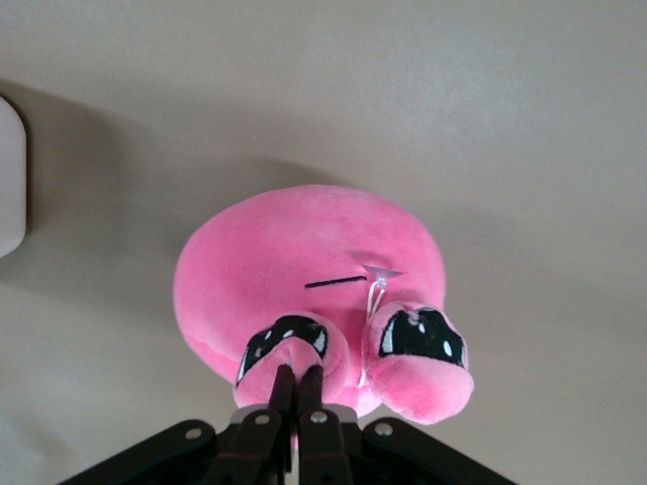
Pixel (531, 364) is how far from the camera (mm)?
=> 495 millimetres, roughly.
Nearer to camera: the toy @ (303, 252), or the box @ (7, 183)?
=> The toy.
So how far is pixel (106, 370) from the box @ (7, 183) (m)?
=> Straight line: 0.277 metres.
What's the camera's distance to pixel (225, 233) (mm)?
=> Close to 247 millimetres.
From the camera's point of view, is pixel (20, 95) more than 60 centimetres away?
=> Nope
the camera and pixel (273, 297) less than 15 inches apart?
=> Yep
